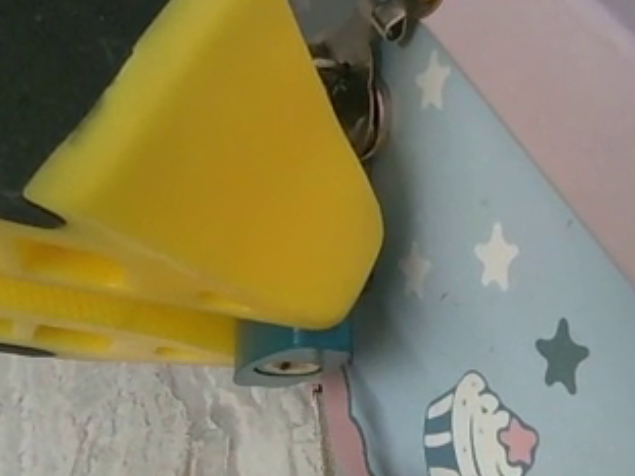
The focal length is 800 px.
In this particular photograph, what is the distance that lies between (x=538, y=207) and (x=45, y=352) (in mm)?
74

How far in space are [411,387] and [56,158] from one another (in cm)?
5.3

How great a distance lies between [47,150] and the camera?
0.07 metres

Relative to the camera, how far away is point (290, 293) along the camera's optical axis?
8.4 centimetres

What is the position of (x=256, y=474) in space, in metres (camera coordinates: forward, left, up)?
(0.203, 0.016, -0.060)

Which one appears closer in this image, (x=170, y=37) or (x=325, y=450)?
(x=170, y=37)

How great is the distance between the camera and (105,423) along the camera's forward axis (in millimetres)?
224

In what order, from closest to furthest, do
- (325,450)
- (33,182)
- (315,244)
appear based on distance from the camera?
(33,182)
(315,244)
(325,450)

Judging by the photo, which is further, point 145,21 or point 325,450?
point 325,450

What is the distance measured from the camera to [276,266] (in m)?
0.08

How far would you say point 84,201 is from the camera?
65mm

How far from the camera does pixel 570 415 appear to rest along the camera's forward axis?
3.13 inches

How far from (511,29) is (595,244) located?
0.03 m

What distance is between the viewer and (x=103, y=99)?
68mm

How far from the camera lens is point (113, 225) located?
0.221 feet

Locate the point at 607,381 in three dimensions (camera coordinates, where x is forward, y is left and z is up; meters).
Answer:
(0.076, -0.028, -0.014)
